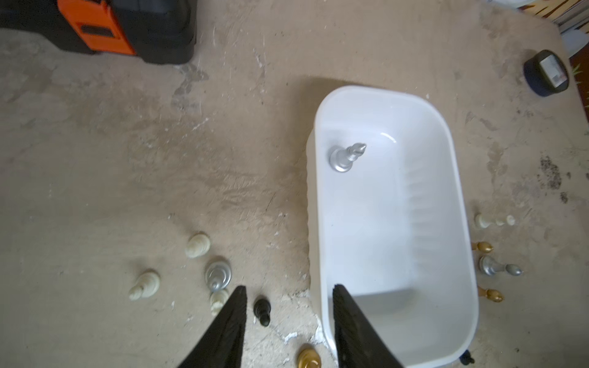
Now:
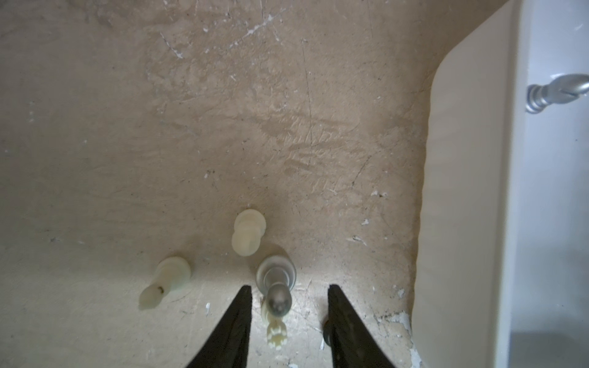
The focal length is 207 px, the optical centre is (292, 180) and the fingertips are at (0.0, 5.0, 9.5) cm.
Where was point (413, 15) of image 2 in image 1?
[293, 109]
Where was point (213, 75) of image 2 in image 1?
[172, 155]
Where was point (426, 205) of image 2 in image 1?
[309, 217]
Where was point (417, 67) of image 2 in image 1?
[299, 137]
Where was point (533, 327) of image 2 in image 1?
[392, 287]
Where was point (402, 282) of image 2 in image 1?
[304, 269]
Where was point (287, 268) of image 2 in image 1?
[225, 268]
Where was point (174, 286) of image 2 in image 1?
[149, 289]
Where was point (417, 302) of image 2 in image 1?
[312, 281]
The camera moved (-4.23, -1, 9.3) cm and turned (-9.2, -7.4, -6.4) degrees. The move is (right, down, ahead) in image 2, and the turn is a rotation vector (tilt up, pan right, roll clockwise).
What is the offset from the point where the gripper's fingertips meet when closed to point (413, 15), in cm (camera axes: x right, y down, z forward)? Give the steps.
Same point in image 1: (293, 109)
Lens distortion: small
Corrected for the turn = (293, 109) rotated by (9.2, 7.4, 6.4) degrees = (332, 70)
Disparity in x = 332 - 413 = -81 px
Pixels from centre = 332 - 292 = 40 px
Depth = (focal length * move right - pixels from centre * move ahead) / disparity = (207 * (-4.23) - 40 * 9.3) / (-81) = (-875.61 - 372) / (-81) = -1247.61 / (-81) = 15.4 cm
Right of the camera ~ 9.1 cm
Down from the camera ~ -11.6 cm
From the fingertips = (right, down, depth) - fingertips = (9.1, -11.6, 15.4) - (0.0, 5.0, 9.5) = (9.1, -16.6, 5.9) cm
Between the fingers? no
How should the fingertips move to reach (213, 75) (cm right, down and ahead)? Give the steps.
Same point in image 1: (172, 155)
Lens distortion: small, but non-square pixels can throw off triangulation
Estimated depth ~ 13.2 cm
Right of the camera ~ -5.0 cm
Down from the camera ~ -6.3 cm
From the fingertips = (right, down, depth) - fingertips = (-5.0, -6.3, 13.2) - (0.0, 5.0, 9.5) = (-5.0, -11.3, 3.7) cm
Between the fingers? no
